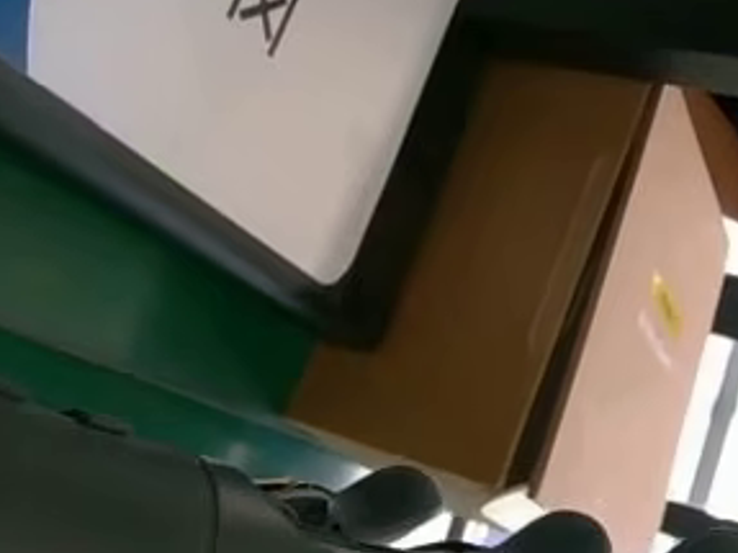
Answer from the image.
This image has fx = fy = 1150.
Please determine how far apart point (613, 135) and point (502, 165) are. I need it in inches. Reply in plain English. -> The distance of point (613, 135) from point (502, 165) is about 2.1 inches.
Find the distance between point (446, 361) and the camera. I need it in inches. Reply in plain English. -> Looking through the camera, point (446, 361) is about 19.9 inches away.
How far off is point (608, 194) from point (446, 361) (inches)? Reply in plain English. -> Going straight from point (446, 361) to point (608, 194) covers 4.0 inches.
